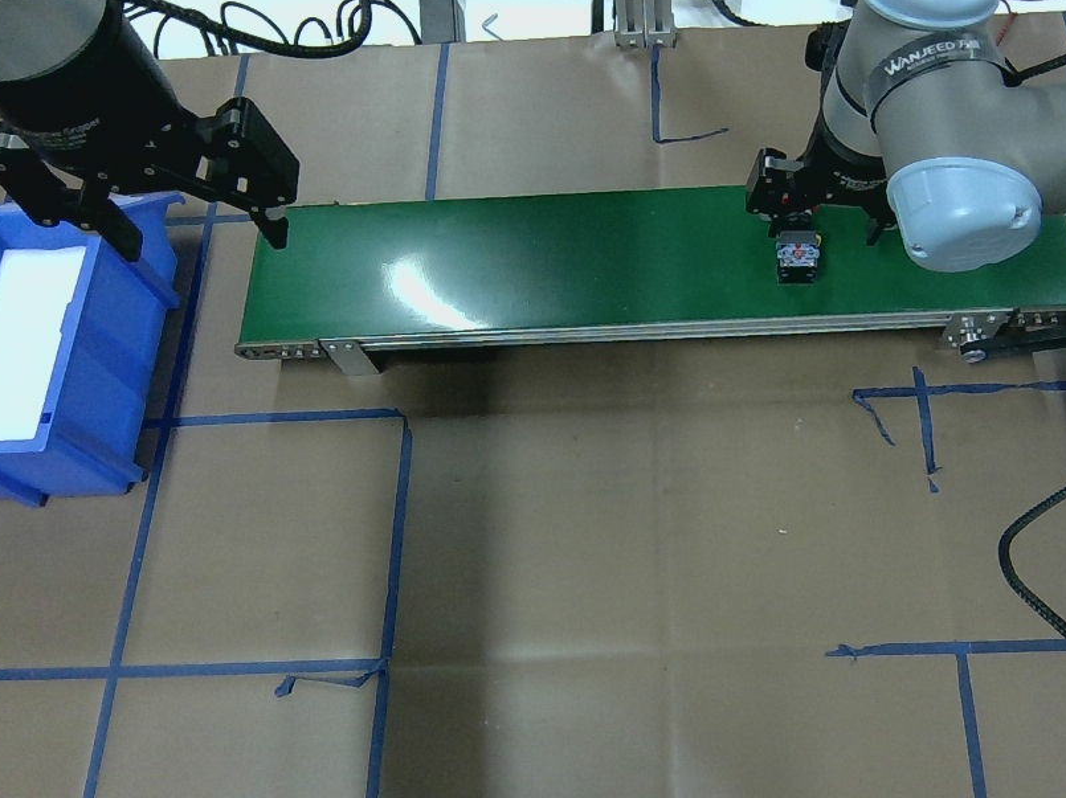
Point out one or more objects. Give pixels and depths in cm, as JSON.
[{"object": "black power adapter", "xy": [441, 11], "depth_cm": 121.2}]
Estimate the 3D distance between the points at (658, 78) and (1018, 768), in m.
0.783
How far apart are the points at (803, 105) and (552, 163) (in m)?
0.286
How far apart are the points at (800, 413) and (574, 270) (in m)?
0.252
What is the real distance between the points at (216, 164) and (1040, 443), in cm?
70.8
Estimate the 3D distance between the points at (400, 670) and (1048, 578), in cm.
56.4
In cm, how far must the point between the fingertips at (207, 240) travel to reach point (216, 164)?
7.3
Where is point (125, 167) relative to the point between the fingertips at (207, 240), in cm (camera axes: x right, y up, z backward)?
-0.5, 2.3, 8.2
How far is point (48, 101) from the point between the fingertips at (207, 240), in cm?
16.2
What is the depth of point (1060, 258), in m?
0.842
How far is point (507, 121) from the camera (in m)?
1.041
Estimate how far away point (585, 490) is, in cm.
85.0
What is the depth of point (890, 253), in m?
0.862
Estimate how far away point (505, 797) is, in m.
0.745
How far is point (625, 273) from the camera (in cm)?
86.9
